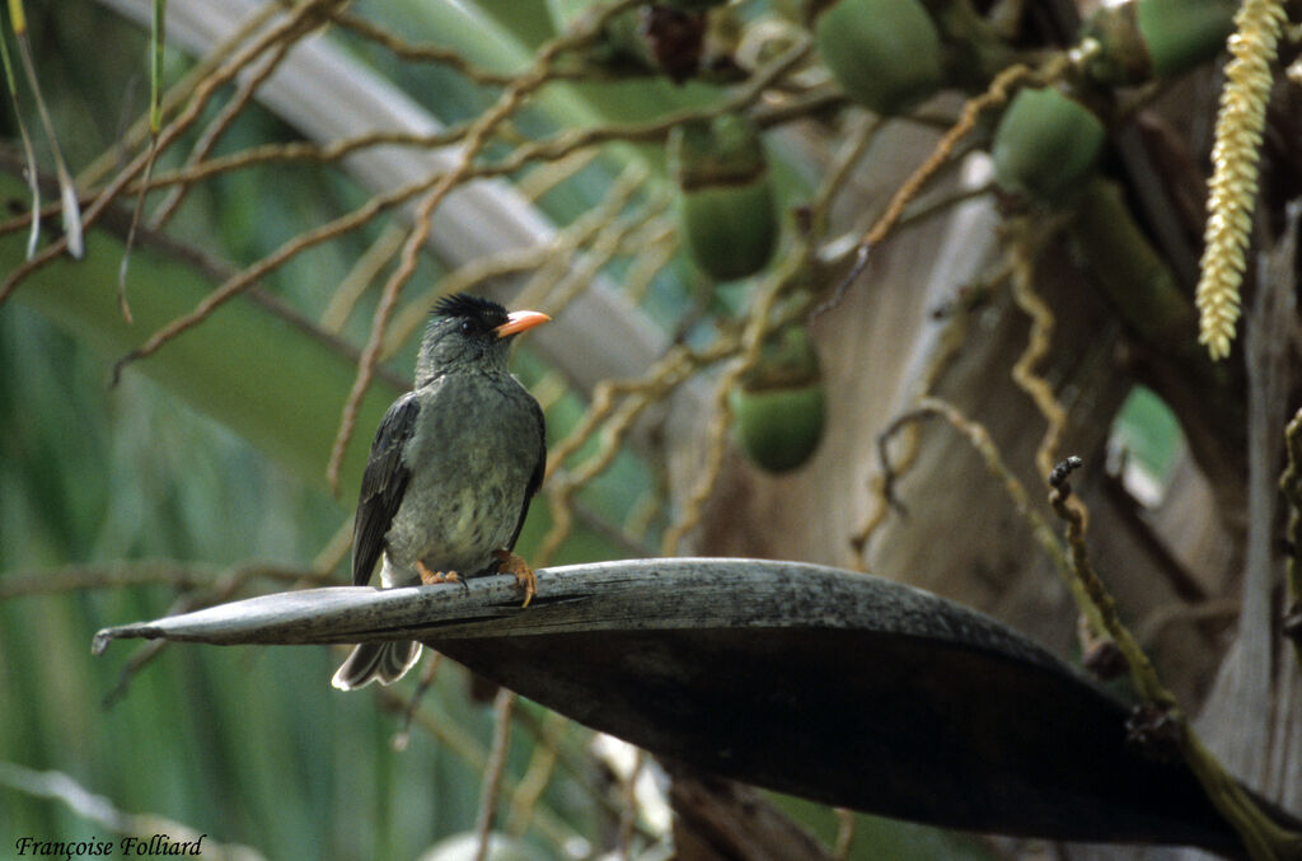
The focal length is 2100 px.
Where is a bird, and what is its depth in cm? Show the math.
Pixel: (448, 469)
Endpoints: (385, 684), (499, 305)
Size in the image = sqrt((499 - 385)^2 + (684 - 305)^2) = 396 px
Real size ≈ 21.5 cm
Depth = focal length * real size / size in the image = 2100 * 21.5 / 396 = 114.0 cm
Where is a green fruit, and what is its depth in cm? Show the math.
Pixel: (724, 196)
Endpoints: (710, 120), (739, 276)
Size in the image = sqrt((739 - 710)^2 + (276 - 120)^2) = 159 px
Real size ≈ 8.7 cm
Depth = focal length * real size / size in the image = 2100 * 8.7 / 159 = 114.9 cm
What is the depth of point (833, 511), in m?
1.306
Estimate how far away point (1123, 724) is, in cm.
94.0
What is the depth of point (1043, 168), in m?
1.046
